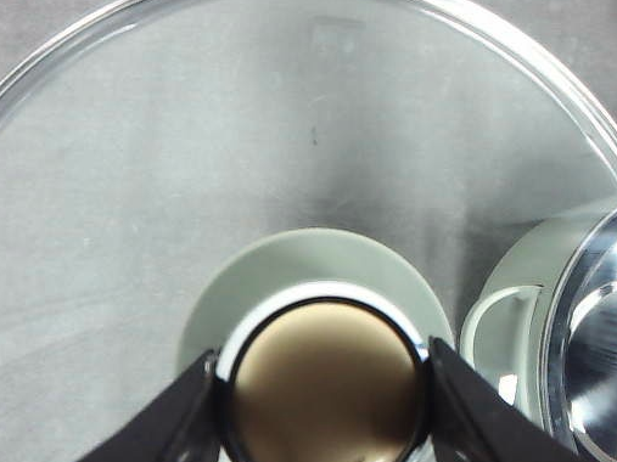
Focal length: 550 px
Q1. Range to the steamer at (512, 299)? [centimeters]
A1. Around 30.6 centimeters.

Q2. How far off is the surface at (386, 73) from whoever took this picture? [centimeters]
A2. Around 46.2 centimeters.

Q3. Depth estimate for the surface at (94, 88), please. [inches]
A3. Around 17.9 inches.

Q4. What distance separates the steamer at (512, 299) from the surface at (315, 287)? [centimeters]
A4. Around 23.8 centimeters.

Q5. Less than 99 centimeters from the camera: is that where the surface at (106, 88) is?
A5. Yes.

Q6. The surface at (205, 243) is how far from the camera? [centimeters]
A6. Around 43.2 centimeters.

